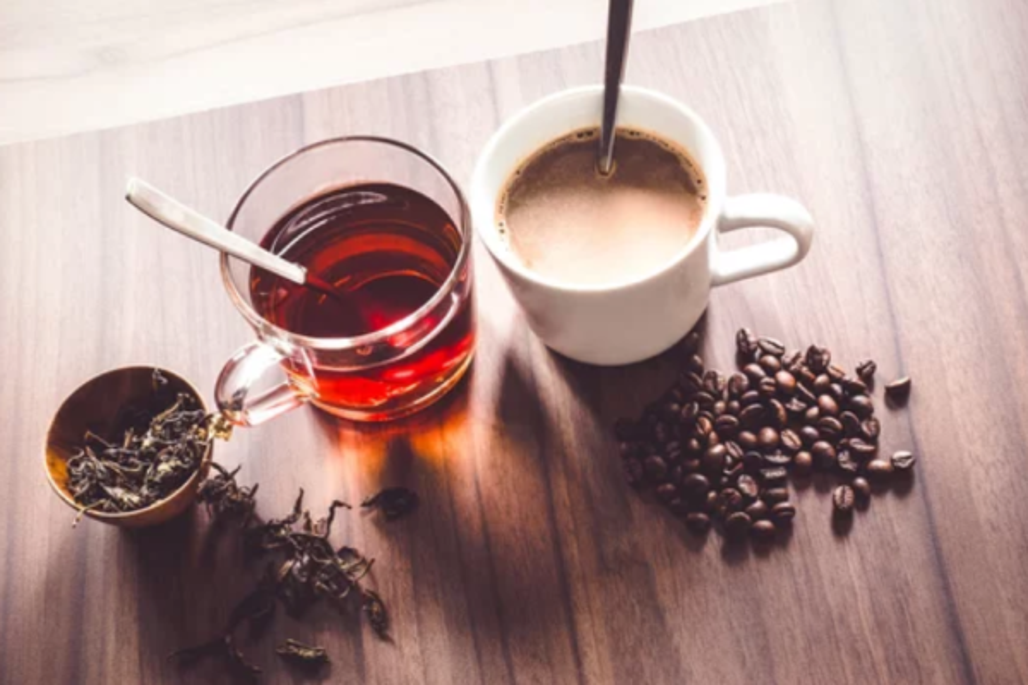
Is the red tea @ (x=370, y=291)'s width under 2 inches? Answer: no
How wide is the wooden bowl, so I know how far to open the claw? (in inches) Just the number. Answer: 2.4
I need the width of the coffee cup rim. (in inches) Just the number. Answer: 3.4
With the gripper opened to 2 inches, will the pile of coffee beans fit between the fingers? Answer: no
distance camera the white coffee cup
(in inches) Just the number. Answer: 22.2
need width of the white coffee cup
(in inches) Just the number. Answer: 3.6
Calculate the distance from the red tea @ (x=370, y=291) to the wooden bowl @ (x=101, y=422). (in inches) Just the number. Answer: 4.2
